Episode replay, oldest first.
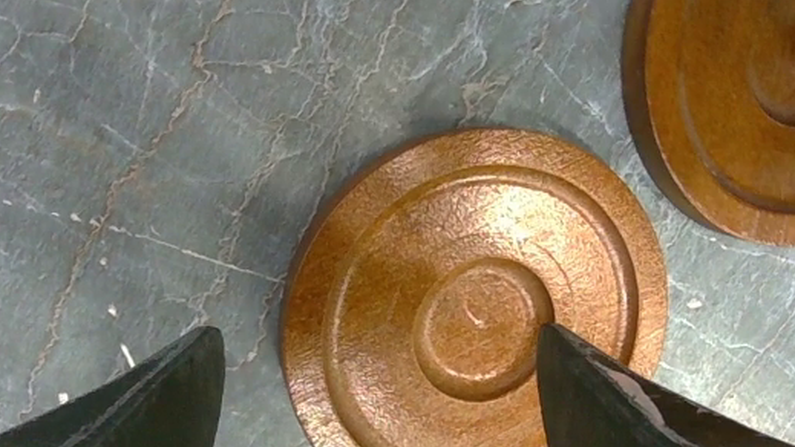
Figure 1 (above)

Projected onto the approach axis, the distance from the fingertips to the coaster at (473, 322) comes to 0.021 m.
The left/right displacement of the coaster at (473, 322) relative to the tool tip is 0.026 m right.
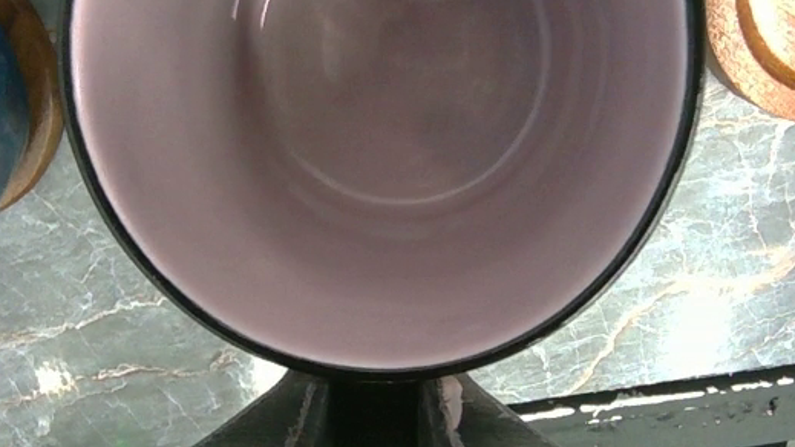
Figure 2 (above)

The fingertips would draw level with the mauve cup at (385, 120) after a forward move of 0.033 m.
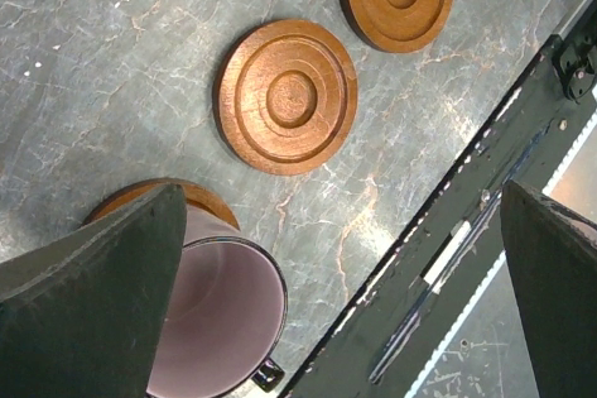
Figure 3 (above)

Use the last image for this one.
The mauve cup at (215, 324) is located 0.226 m from the end effector's fingertips.
